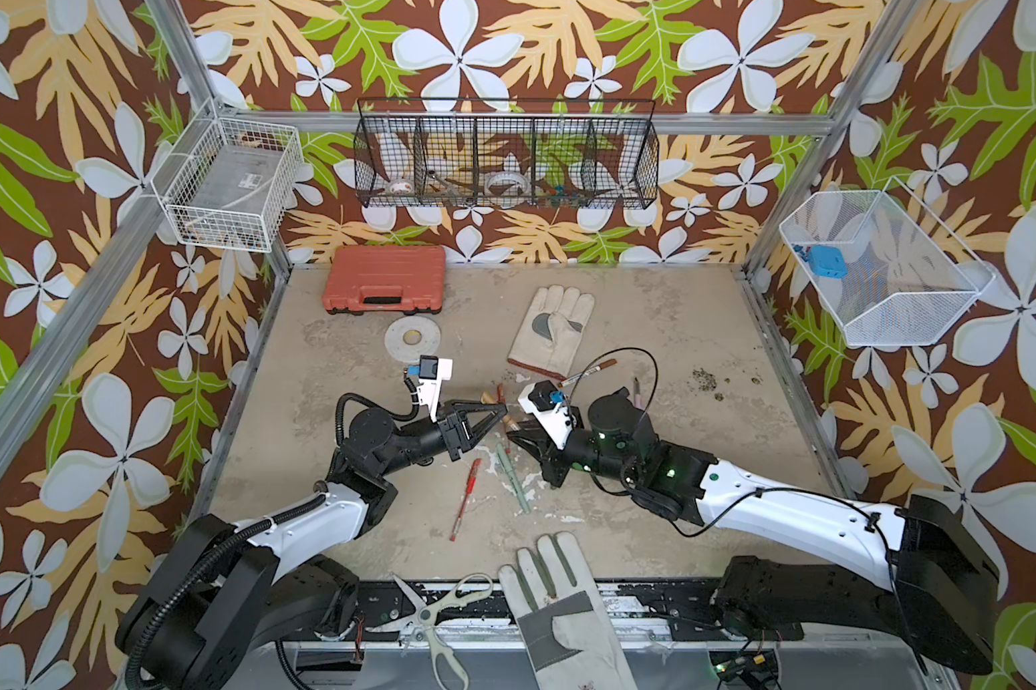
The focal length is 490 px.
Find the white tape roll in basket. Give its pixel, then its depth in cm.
(506, 186), 110.3 cm
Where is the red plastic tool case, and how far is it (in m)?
(396, 279), 1.163 m
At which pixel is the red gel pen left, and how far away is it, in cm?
(476, 465), 90.6 cm
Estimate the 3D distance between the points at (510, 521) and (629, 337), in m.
0.480
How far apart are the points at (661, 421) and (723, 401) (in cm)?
14.5
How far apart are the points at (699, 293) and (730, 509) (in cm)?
77.2
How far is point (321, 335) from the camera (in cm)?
109.4
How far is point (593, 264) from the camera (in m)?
1.280
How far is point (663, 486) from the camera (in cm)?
57.4
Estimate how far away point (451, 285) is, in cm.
119.3
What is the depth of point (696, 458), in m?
0.588
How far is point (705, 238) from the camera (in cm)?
120.3
